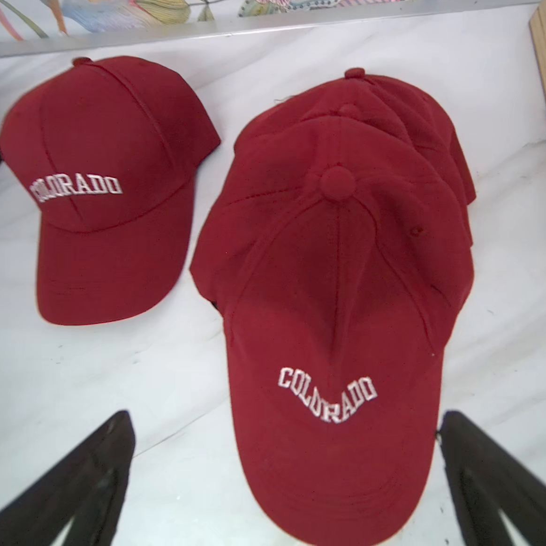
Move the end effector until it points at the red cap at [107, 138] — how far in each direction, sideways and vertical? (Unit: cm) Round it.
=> left 14, up 5
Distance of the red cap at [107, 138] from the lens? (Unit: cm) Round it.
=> 24
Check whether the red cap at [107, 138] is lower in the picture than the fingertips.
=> no
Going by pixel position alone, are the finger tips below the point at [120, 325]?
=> yes
